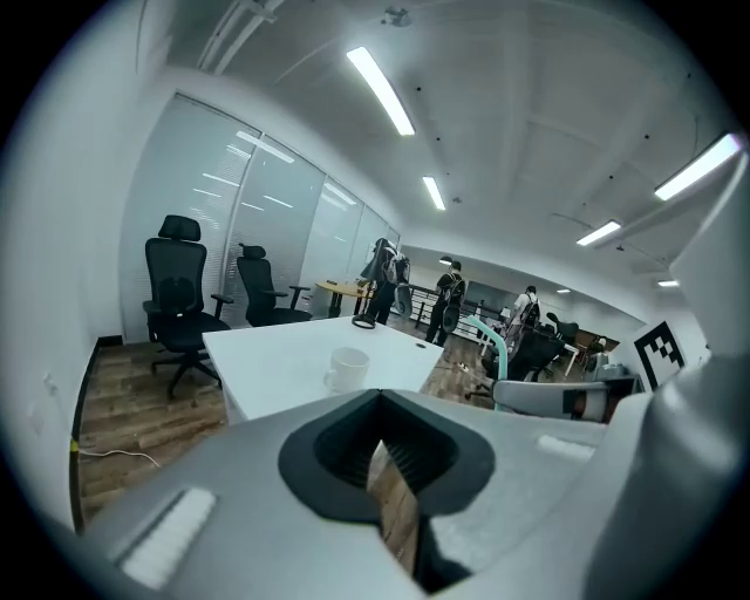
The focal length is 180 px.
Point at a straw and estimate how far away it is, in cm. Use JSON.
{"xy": [502, 353], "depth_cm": 16.2}
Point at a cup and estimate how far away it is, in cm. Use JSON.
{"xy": [349, 367], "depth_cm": 38.0}
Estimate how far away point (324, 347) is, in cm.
62.4
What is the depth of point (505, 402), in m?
0.125
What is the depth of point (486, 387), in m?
1.853
